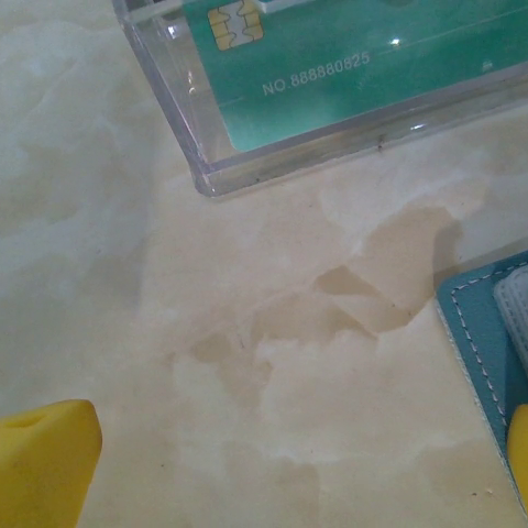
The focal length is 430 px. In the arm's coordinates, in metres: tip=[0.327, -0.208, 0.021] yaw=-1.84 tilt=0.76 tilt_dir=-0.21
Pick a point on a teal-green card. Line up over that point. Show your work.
Teal-green card: at (395, 66)
Going straight down, the gripper lands at: (305, 423)
Gap right in the picture ≈ 0.023 m
Gap up in the picture ≈ 0.084 m
Picture right, in the arm's axes = (cos(yaw), sin(yaw)) = (cos(-1.84), sin(-1.84)) = (-0.266, -0.964)
Picture up, in the arm's axes = (-sin(yaw), cos(yaw)) = (0.964, -0.266)
Move = gap right * picture right + gap up * picture up = 0.023 * (-0.266, -0.964) + 0.084 * (0.964, -0.266) = (0.075, -0.045) m
Goal = tip + move = (0.327, -0.208) + (0.075, -0.045) = (0.402, -0.253) m
Distance to move = sqrt(0.075^2 + (-0.045)^2) = 0.087 m
Lined up before the move (within 0.02 m)? 0.087 >= 0.02, so no
